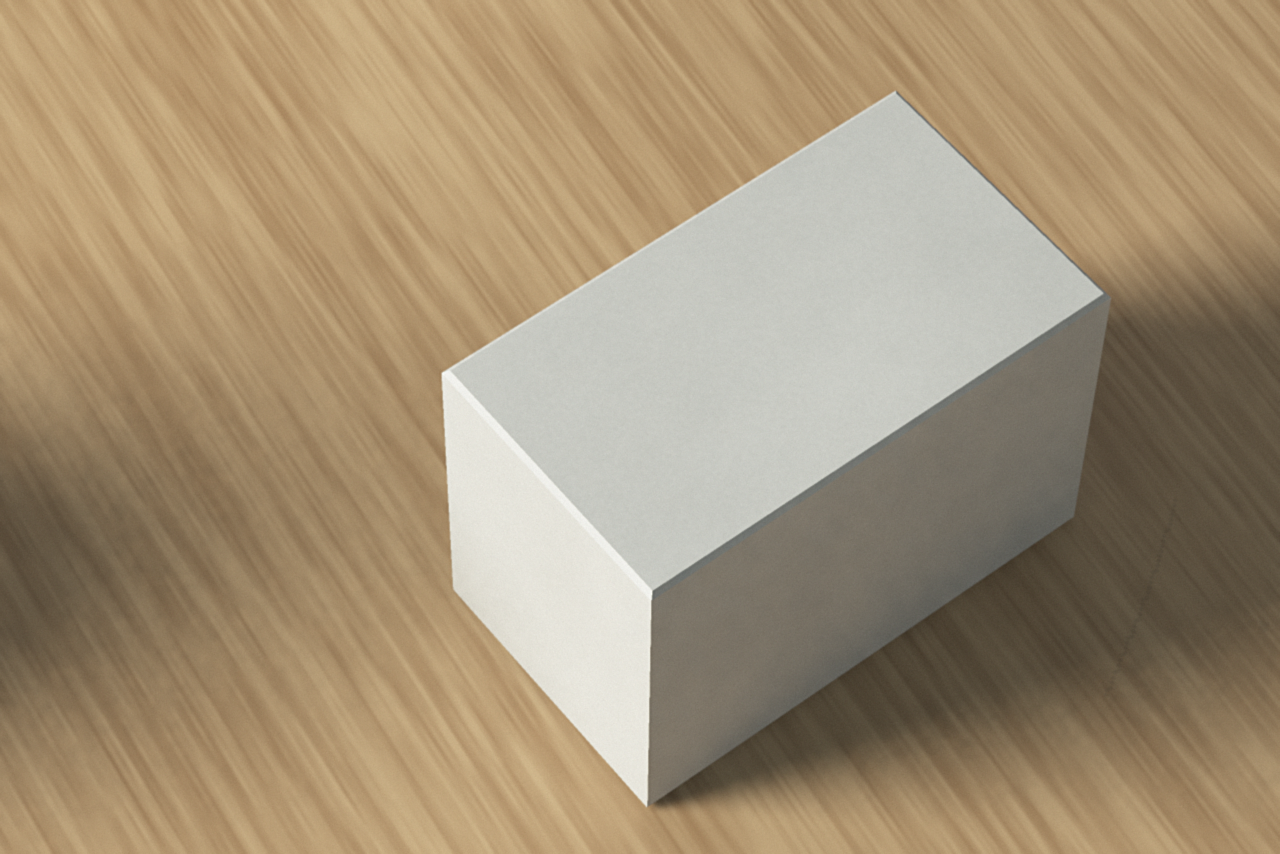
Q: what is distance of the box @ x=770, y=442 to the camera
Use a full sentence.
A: Looking through the camera, the box @ x=770, y=442 is about 57.8 cm away.
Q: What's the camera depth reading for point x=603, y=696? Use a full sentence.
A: The distance from the camera to point x=603, y=696 is 60.1 cm.
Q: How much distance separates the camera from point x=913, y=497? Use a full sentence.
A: Seen from the camera, point x=913, y=497 lies at a depth of 59.6 cm.
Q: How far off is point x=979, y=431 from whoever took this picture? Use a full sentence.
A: The camera sees point x=979, y=431 at a depth of 59.5 cm.
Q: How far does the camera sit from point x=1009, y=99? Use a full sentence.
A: The image puts point x=1009, y=99 at a depth of 68.6 cm.
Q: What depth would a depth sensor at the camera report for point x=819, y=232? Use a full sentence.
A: The distance from the camera to point x=819, y=232 is 59.8 cm.
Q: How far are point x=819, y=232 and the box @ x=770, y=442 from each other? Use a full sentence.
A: Point x=819, y=232 and the box @ x=770, y=442 are 3.7 cm apart.
